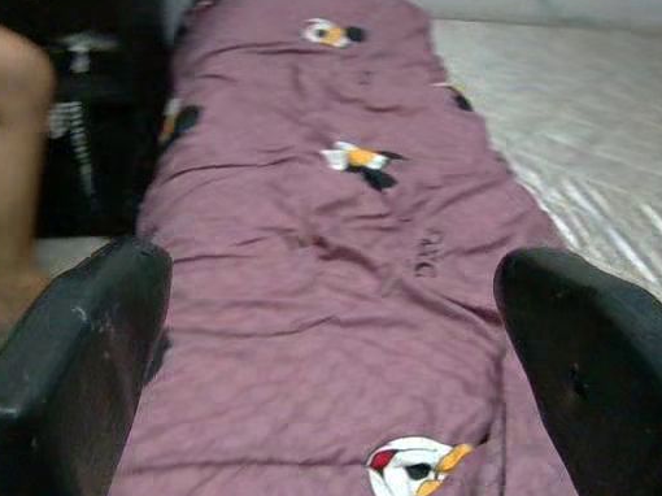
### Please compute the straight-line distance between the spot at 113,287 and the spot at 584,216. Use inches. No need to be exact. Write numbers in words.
Thirty inches

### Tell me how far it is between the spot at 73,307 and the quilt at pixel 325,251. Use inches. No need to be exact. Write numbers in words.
Twenty-one inches

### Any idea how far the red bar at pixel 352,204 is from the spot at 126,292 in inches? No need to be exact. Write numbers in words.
No red bar visible

